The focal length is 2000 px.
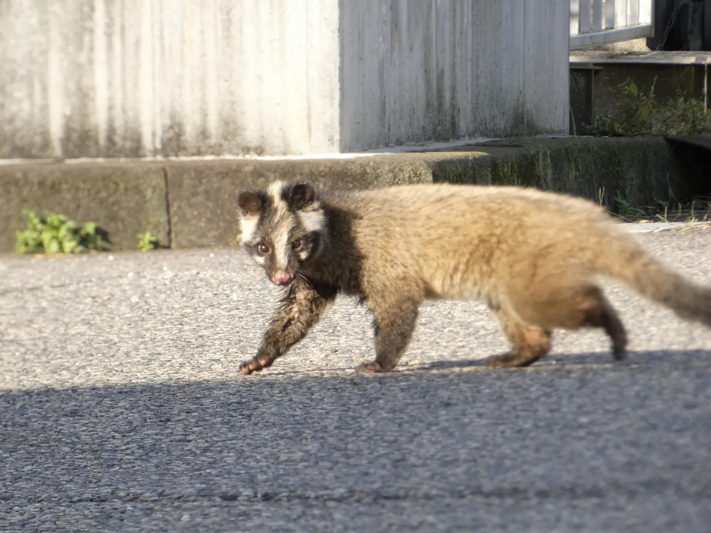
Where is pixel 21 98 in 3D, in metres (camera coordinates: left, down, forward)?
(3.21, -1.62, 19.28)

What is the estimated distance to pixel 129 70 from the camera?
19.1m

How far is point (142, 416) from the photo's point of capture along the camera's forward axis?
9406 mm

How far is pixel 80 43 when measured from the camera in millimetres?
19172

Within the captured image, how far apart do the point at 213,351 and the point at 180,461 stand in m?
3.92

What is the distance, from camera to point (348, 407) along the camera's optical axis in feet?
28.6

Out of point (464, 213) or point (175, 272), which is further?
point (175, 272)

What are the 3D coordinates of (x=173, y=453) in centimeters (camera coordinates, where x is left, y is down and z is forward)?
(75, 77, 824)

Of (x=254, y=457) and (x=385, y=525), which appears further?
(x=254, y=457)

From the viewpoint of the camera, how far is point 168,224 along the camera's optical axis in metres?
18.5

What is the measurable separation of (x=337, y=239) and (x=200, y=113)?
8.84 m

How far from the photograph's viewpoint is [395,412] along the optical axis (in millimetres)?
8297

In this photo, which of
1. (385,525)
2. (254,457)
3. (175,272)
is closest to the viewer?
(385,525)

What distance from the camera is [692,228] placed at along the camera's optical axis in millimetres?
17218

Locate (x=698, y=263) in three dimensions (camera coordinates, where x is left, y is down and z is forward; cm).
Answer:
(-231, -2, 1347)

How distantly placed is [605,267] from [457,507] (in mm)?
2639

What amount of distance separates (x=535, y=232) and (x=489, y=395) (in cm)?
89

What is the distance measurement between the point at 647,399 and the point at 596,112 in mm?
22462

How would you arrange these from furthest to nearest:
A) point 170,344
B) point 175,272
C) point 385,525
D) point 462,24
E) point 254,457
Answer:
point 462,24 → point 175,272 → point 170,344 → point 254,457 → point 385,525

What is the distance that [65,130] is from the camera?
19250 millimetres

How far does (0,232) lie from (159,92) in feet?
6.59

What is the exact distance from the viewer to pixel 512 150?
20.0 m

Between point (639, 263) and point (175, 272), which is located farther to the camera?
point (175, 272)
